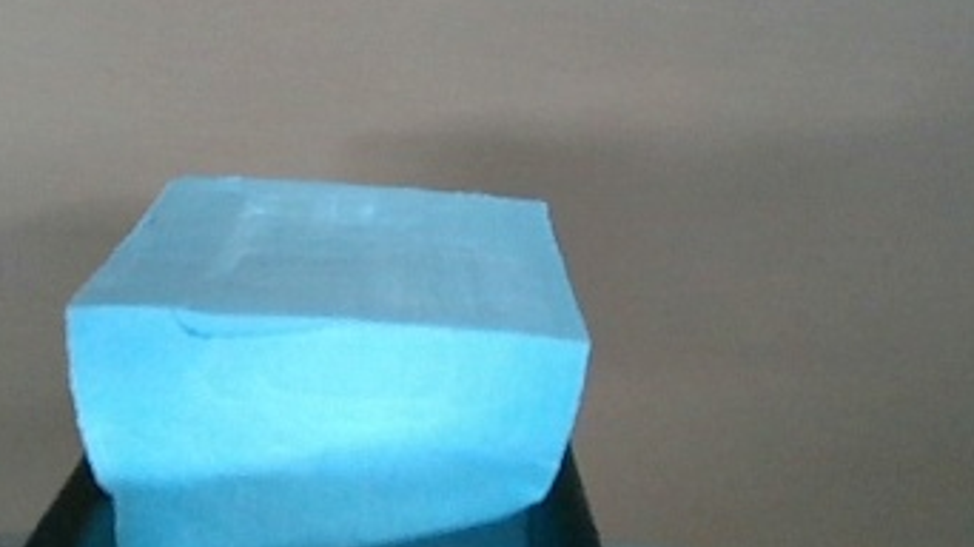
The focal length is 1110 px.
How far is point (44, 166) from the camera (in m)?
0.237
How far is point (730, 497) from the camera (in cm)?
24.8
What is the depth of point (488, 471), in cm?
13.0
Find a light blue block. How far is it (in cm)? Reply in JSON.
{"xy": [326, 377], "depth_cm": 12.7}
